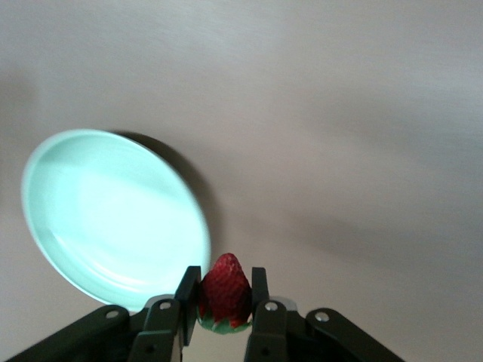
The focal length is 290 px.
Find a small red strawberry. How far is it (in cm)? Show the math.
Pixel: (225, 290)
Edge pixels: (224, 253), (224, 332)
Apparent span = 332 − 253 = 79 px
Actual span ≈ 3.7 cm
Distance = focal length × actual span / apparent span = 290 × 3.7 / 79 = 13.6 cm
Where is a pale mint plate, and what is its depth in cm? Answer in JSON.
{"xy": [115, 219], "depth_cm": 30.5}
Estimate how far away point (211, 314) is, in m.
0.137
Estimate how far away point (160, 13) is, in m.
0.227
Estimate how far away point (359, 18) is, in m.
0.200
